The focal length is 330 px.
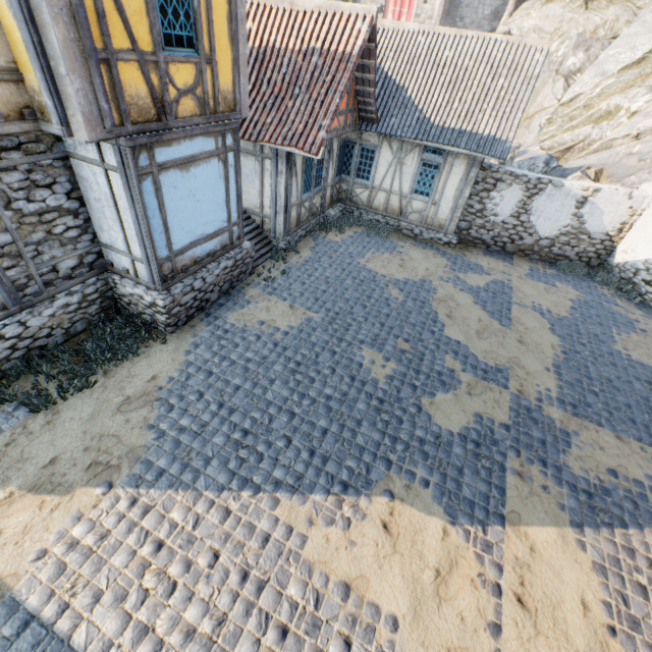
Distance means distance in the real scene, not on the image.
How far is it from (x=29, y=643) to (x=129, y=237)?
614cm

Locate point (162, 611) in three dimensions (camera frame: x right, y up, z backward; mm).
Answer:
(-2026, -3540, -4039)

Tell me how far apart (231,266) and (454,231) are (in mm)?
9252

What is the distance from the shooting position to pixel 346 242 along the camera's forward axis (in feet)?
40.4

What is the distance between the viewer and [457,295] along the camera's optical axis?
10.4 m

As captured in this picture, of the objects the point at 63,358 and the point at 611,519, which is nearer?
the point at 611,519

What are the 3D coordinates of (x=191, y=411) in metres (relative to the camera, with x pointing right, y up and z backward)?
(-2.56, -1.61, -6.18)

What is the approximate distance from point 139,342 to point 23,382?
6.66 ft

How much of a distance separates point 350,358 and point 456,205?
27.0 feet

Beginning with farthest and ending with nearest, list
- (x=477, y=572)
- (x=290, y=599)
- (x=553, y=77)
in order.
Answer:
(x=553, y=77) > (x=477, y=572) > (x=290, y=599)

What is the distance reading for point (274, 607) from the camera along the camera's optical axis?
4199 mm

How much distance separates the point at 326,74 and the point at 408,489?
9990mm

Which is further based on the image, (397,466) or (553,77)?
(553,77)

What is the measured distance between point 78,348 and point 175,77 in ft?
18.2

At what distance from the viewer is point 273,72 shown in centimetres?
905

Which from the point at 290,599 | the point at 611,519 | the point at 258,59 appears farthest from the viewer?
the point at 258,59

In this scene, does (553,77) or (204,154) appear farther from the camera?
(553,77)

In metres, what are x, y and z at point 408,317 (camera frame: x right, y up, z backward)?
(2.33, 0.25, -9.25)

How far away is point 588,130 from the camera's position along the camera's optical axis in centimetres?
1923

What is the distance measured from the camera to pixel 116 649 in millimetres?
3756

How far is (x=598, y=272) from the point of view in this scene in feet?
41.8

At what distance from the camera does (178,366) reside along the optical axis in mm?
6945

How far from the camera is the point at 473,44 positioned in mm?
11039
